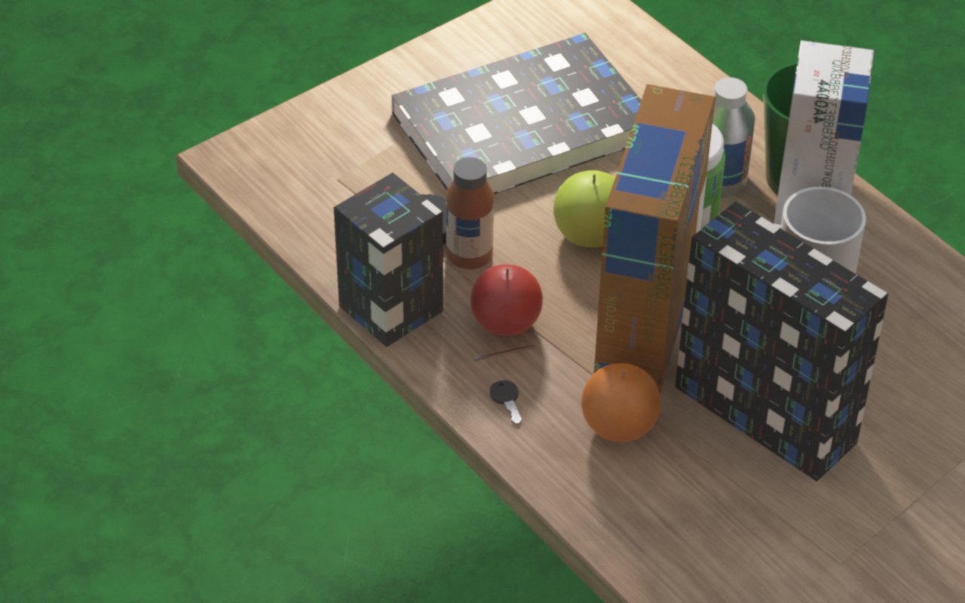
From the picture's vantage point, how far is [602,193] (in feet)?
6.59

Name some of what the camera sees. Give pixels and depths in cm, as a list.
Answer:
- book [522,114]: 214.4 cm
- box [389,258]: 188.6 cm

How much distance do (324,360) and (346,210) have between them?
3.033 ft

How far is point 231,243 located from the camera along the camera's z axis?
2.95 meters

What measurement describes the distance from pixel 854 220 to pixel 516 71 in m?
0.41

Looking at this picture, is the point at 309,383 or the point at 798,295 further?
the point at 309,383

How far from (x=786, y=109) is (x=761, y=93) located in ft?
3.57

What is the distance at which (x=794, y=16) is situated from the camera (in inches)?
129.81

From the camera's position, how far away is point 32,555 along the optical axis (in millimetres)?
2590

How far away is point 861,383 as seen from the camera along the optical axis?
71.46 inches

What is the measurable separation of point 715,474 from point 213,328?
1.13 metres

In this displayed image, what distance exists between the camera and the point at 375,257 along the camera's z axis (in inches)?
74.47

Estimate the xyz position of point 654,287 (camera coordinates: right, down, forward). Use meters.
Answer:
(0.144, -0.012, 1.831)

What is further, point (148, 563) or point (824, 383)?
point (148, 563)

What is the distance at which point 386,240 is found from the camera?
1.88m

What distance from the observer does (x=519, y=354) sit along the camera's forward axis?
1.96 metres

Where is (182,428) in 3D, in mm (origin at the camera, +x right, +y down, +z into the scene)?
(-375, 159, 2728)
